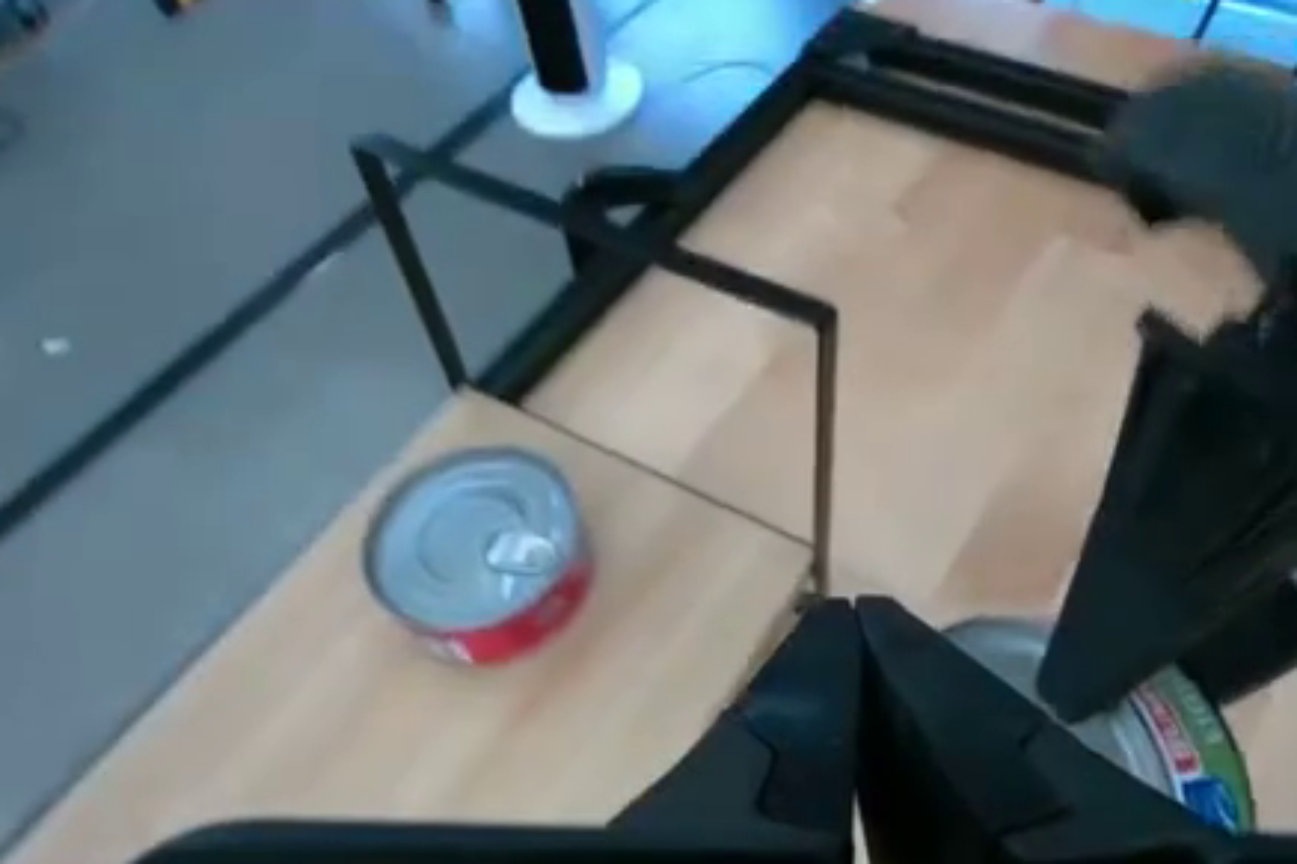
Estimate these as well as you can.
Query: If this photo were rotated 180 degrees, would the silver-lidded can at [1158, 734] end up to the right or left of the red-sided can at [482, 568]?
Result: left
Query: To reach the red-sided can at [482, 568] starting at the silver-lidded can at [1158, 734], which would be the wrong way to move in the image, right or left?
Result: right
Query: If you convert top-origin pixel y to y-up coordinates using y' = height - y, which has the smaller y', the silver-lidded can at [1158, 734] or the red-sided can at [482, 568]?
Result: the silver-lidded can
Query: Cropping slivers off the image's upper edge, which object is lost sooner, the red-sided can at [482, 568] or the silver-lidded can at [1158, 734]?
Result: the red-sided can
